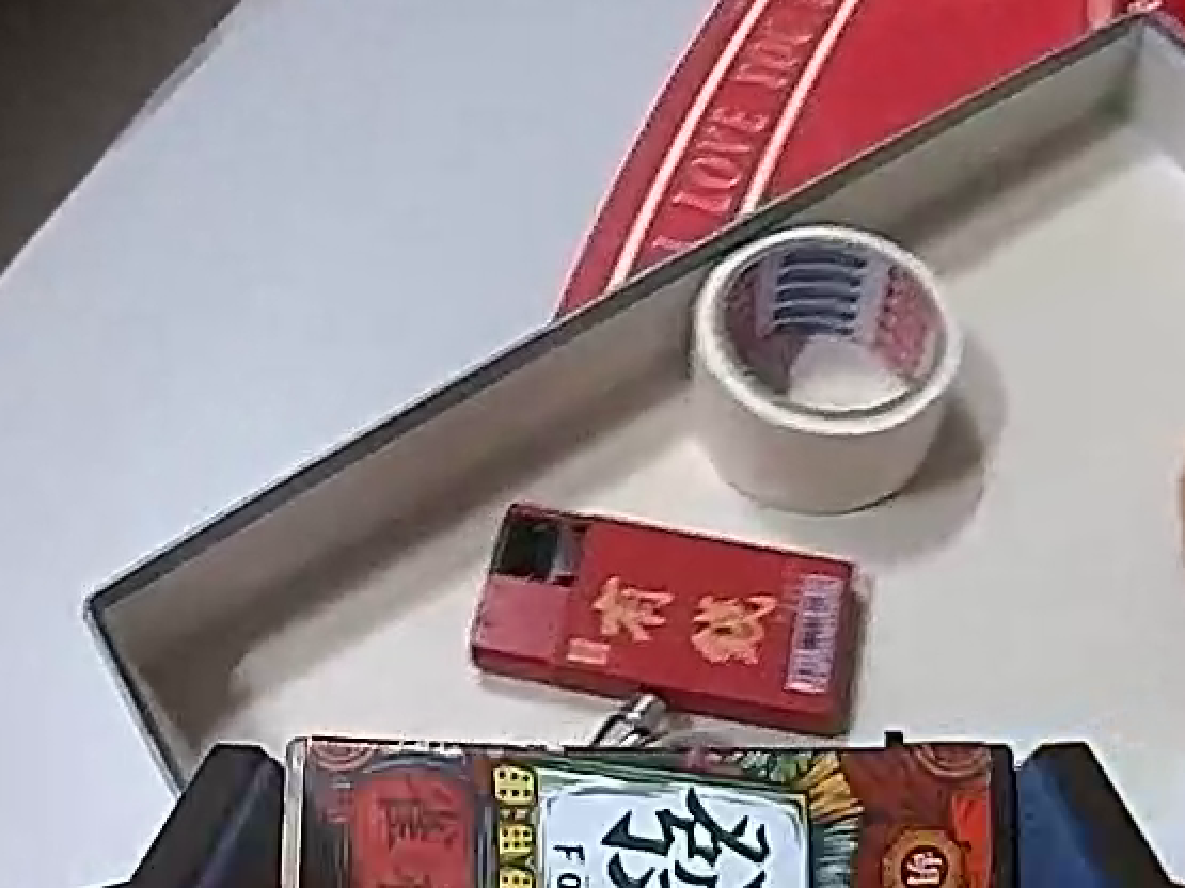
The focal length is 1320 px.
Question: What is the maximum extent of the red box at pixel (590,603), in m? No need to be exact. Just the number.
Answer: 0.07

Question: Which lies at the greater depth: the white roll at pixel (827,353) or the red box at pixel (590,603)?
Answer: white roll

